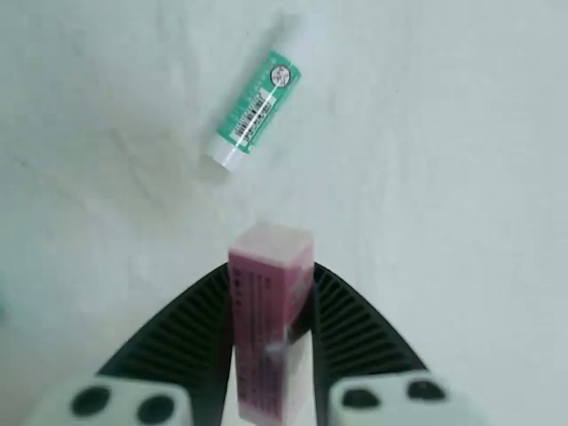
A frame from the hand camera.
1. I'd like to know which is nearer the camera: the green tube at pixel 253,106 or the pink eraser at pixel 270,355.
The pink eraser
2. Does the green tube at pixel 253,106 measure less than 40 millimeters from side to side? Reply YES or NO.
YES
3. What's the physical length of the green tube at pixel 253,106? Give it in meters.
Approximately 0.079 meters
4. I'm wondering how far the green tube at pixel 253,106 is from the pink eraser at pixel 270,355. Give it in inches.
Approximately 5.1 inches
